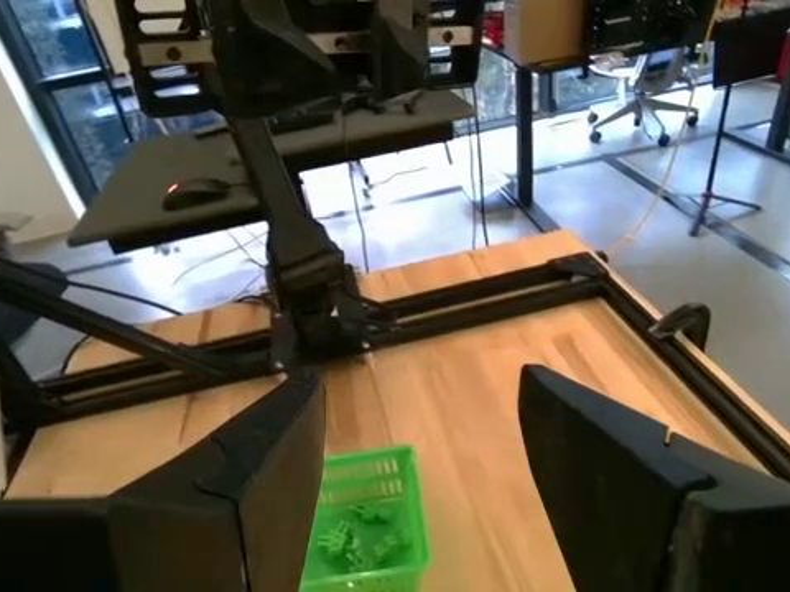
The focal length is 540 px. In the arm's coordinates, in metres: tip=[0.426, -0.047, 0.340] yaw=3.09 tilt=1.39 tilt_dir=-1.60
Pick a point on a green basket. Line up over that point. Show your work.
Green basket: at (367, 477)
Where the gripper would land: below the picture
Error right in the picture ~ -0.071 m
Error up in the picture ~ 0.241 m
Picture right, in the arm's axes = (cos(yaw), sin(yaw)) = (cos(3.09), sin(3.09)) = (-0.999, 0.052)
Picture up, in the arm's axes = (-sin(yaw), cos(yaw)) = (-0.052, -0.999)
Move = error right * picture right + error up * picture up = -0.071 * (-0.999, 0.052) + 0.241 * (-0.052, -0.999) = (0.058, -0.244) m
Target = tip + move = (0.426, -0.047) + (0.058, -0.244) = (0.484, -0.291) m
Length of the move = sqrt(0.058**2 + (-0.244)**2) = 0.251 m
Already lined up (within 0.02 m)? 0.251 >= 0.02, so no
